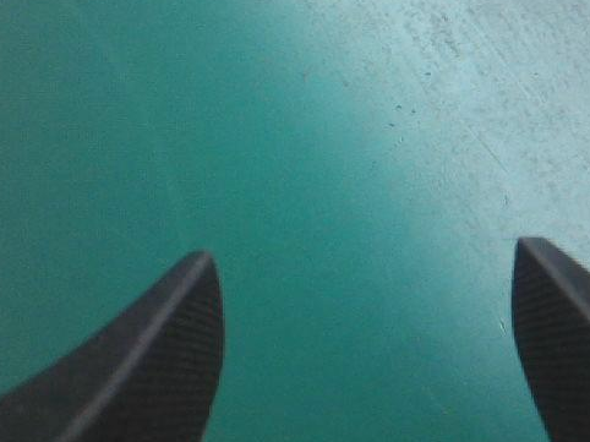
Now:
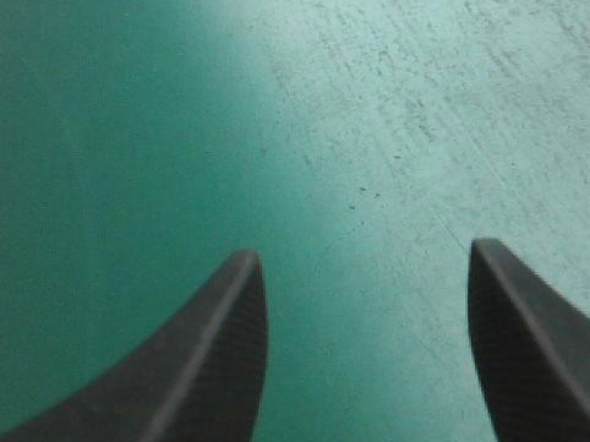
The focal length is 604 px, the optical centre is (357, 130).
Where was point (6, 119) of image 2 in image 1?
[55, 56]
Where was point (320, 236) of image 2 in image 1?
[366, 153]
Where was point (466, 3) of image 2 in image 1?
out of view
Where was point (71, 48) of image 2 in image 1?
out of view
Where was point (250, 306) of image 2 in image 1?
on the gripper
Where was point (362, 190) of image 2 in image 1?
[399, 107]
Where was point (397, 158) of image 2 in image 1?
[427, 75]
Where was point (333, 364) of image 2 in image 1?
[391, 261]
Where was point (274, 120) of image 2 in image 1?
[308, 43]
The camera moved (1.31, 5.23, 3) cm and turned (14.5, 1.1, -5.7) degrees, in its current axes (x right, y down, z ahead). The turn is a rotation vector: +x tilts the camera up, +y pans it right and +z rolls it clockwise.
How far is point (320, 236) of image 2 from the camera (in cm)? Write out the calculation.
Same point in image 1: (366, 153)
Lens distortion: small
Without the rotation = (366, 153) rotated by (-14.5, -1.1, 5.7) degrees = (344, 311)
Parallax in y = 311 - 236 = 75 px
Pixels from centre = 311 - 130 = 181 px
Depth = (focal length · move down - pixels from centre · move ahead) / parallax = (604 · 5.23 - 181 · 3) / 75 = (3158.92 - 543) / 75 = 2615.92 / 75 = 34.9 cm
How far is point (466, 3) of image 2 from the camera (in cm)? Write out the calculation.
Same point in image 1: out of view, so can't triangulate
Depth ≈ 44.0 cm
